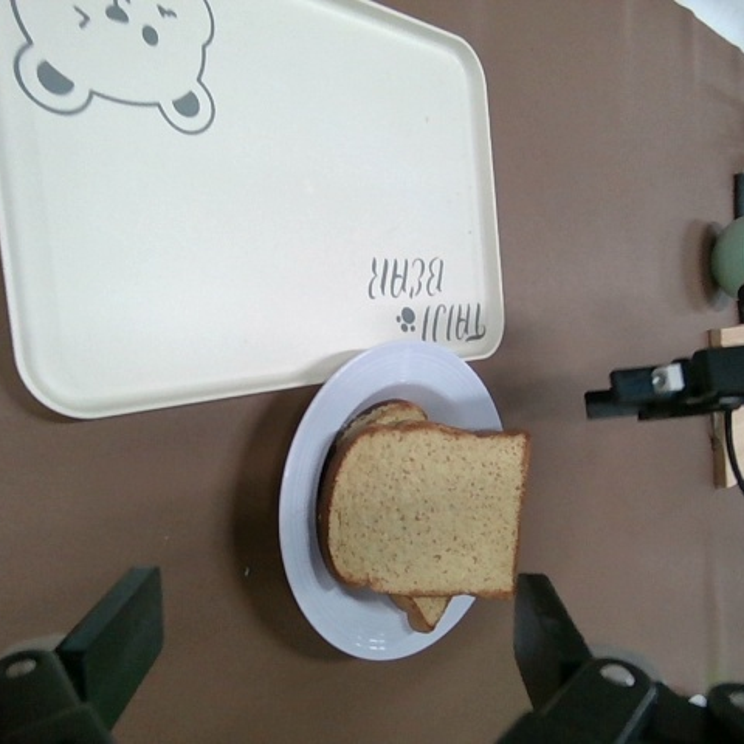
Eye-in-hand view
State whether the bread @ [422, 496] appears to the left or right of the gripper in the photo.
right
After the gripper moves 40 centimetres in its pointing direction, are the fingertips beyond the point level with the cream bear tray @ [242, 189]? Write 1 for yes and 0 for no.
1
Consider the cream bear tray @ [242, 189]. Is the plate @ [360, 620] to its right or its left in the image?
right
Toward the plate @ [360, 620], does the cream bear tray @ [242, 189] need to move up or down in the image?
down
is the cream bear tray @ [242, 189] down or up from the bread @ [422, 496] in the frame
up
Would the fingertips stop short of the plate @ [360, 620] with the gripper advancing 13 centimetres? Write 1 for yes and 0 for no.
1
